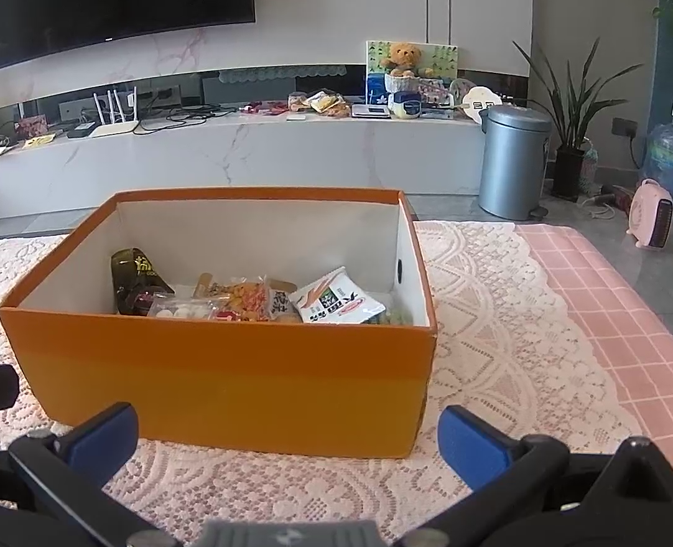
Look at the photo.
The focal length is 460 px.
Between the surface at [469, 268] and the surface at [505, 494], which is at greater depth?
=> The surface at [469, 268]
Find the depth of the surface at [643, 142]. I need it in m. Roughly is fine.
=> 2.0 m
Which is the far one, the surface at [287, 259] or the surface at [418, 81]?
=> The surface at [418, 81]
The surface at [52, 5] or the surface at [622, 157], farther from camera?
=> The surface at [622, 157]
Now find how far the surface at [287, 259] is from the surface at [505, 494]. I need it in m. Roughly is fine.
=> 0.4 m
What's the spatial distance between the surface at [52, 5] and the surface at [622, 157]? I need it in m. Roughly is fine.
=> 2.8 m
